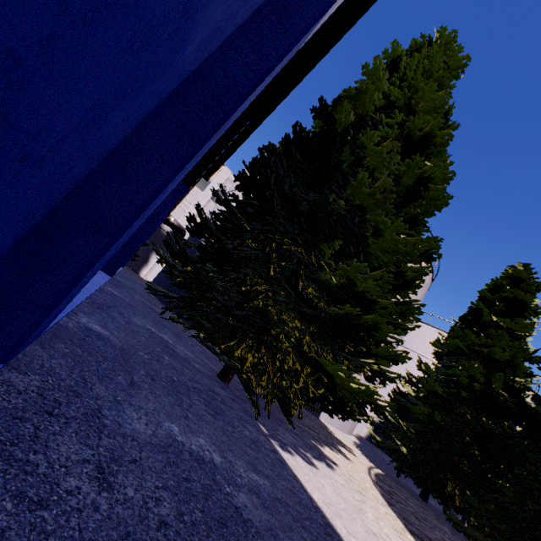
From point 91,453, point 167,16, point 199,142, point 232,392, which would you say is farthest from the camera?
point 232,392

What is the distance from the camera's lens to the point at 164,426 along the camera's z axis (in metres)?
2.92

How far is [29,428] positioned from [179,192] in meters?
11.5

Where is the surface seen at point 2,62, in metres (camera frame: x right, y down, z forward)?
(-0.89, -0.69, 0.90)

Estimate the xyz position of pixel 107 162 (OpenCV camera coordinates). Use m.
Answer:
(-1.38, -0.91, 2.29)

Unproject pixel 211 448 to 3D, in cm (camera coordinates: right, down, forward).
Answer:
(-69, 209, 317)

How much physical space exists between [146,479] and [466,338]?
14.6m

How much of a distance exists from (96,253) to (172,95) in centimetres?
158

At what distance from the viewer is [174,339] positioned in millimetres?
7910

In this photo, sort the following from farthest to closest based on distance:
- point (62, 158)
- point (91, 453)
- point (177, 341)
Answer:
1. point (177, 341)
2. point (91, 453)
3. point (62, 158)

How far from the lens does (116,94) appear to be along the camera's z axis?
5.49ft

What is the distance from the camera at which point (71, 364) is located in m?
2.83

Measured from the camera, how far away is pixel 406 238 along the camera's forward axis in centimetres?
572

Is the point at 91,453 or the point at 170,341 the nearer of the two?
the point at 91,453

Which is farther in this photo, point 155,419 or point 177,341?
point 177,341

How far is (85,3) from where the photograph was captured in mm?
1000

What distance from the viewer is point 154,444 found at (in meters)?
2.50

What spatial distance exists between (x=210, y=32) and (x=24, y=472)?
3270 mm

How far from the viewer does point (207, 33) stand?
2.18 m

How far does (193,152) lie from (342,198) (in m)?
4.96

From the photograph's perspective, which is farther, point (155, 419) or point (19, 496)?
point (155, 419)

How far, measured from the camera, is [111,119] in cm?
187

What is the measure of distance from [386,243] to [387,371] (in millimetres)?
4433
